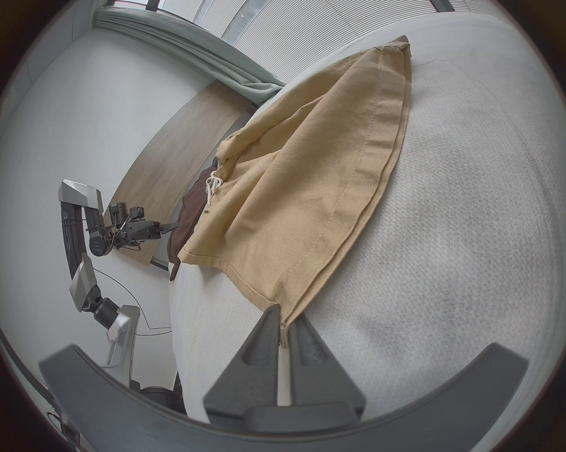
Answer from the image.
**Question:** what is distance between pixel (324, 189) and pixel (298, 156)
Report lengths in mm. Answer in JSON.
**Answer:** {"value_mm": 32}

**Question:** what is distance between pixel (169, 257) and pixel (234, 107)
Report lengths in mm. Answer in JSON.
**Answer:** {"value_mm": 1214}

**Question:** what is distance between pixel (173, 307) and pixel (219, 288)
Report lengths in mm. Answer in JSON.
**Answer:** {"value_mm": 280}

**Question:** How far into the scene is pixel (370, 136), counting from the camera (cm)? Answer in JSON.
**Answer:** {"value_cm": 8.0}

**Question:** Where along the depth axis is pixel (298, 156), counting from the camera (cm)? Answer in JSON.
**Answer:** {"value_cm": 10.6}

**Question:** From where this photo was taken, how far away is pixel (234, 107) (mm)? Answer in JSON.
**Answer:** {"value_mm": 1028}

